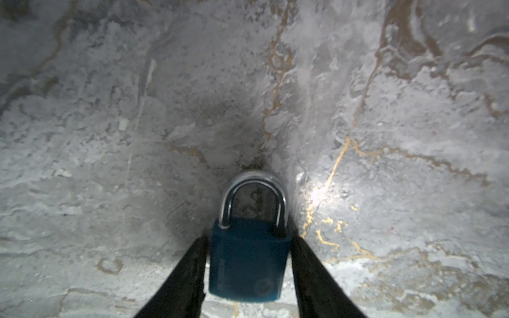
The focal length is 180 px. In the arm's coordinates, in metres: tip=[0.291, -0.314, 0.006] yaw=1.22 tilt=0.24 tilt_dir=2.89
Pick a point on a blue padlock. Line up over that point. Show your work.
Blue padlock: at (245, 264)
Spot straight below the gripper: (248, 251)
Gap right in the picture ~ -0.001 m
Gap up in the picture ~ 0.005 m (measured in the arm's xy plane; from this camera angle, the point appears below the landing spot)
Picture right, in the arm's axes = (cos(yaw), sin(yaw)) = (cos(1.22), sin(1.22)) = (0.344, 0.939)
Picture up, in the arm's axes = (-sin(yaw), cos(yaw)) = (-0.939, 0.344)
Move = gap right * picture right + gap up * picture up = -0.001 * (0.344, 0.939) + 0.005 * (-0.939, 0.344) = (-0.005, 0.001) m
New position = tip + move = (0.291, -0.314) + (-0.005, 0.001) = (0.286, -0.313) m
Distance to move = sqrt((-0.005)**2 + 0.001**2) = 0.005 m
Lined up to begin with (within 0.02 m)? 0.005 < 0.02, so yes
